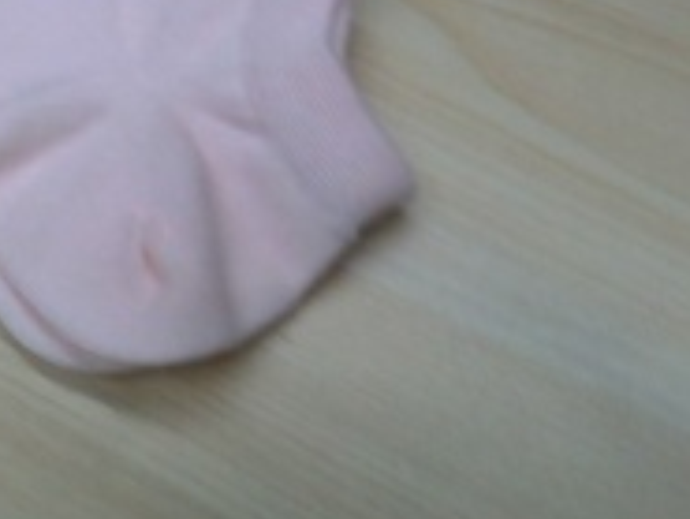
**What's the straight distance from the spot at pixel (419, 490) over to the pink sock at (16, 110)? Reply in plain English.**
The distance is about 11.2cm.

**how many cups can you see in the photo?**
there are zero cups in the photo.

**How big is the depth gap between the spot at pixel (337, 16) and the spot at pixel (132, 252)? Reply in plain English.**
The spot at pixel (337, 16) is farther by 2.9cm.

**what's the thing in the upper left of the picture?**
it's a pale pink sock.

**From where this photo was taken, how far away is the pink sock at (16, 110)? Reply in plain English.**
That's 16.7cm.

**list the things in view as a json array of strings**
["pink sock", "wood-grain surface"]

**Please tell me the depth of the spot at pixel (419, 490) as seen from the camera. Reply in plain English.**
Around 13.9cm.

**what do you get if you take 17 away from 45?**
45 minus 17 is 28.

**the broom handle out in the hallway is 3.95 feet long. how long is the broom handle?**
3.95 feet

